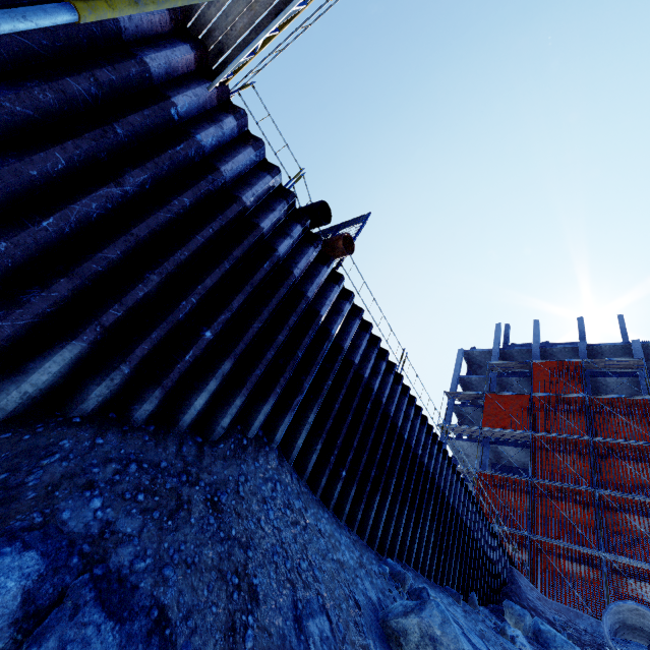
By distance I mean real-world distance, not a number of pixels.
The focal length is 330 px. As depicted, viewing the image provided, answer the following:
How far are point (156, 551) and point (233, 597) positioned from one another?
2.63ft

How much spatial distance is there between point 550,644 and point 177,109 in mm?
18518

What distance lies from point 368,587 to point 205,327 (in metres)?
4.60

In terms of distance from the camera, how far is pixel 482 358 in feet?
132

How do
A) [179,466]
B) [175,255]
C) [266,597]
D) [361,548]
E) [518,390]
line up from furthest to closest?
[518,390], [361,548], [175,255], [179,466], [266,597]

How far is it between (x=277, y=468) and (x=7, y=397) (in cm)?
327

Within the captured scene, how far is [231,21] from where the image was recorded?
15.1ft

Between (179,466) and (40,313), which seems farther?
(179,466)

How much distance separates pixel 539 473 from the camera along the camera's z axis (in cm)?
2735

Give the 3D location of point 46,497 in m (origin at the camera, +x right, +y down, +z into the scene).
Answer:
(-2.11, 1.31, 2.47)

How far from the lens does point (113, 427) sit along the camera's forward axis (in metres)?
3.46

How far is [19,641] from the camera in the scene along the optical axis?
5.85 ft

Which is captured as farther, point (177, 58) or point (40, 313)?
point (177, 58)

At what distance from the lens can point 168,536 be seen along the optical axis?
2.88 meters

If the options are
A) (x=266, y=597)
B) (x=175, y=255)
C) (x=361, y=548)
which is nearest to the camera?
(x=266, y=597)

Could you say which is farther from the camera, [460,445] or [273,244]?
[460,445]

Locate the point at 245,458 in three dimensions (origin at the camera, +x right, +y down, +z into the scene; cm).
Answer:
(-110, 186, 454)

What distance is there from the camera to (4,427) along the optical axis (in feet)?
9.33

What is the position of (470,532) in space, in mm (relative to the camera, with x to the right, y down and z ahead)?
(5320, 7592, 11909)

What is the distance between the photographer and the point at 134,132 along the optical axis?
4043 mm

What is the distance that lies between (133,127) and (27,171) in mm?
1360

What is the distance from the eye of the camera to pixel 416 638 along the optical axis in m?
3.90

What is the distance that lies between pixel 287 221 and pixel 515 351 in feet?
127
